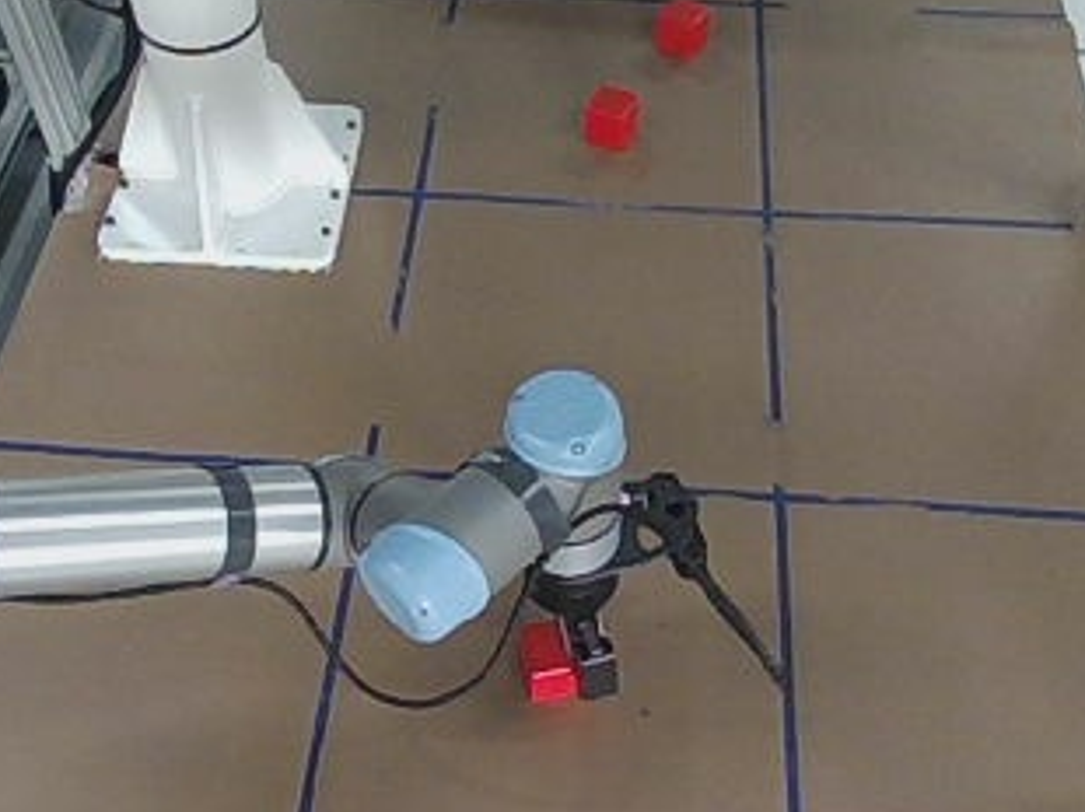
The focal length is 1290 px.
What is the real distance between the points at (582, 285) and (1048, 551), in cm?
54.8
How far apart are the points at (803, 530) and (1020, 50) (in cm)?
81.7
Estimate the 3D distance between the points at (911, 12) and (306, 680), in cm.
120.6
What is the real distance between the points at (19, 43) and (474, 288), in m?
0.525
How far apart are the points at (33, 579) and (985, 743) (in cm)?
76.5
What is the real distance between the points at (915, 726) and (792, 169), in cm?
71.2
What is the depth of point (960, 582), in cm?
118.2
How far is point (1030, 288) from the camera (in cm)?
139.8
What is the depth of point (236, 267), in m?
1.407
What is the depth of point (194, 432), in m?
1.284
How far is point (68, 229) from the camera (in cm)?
144.2
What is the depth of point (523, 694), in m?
1.115
